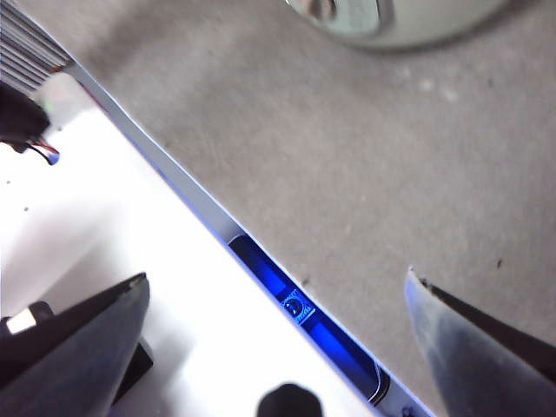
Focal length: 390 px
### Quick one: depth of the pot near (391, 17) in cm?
31.8

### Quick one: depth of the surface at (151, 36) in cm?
47.4

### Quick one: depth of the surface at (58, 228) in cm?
44.3

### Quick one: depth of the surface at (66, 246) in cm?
43.5

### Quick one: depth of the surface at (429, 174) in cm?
35.1

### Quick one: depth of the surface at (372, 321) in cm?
33.6

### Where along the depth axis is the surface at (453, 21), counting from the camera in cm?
33.2

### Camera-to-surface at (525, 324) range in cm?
30.5

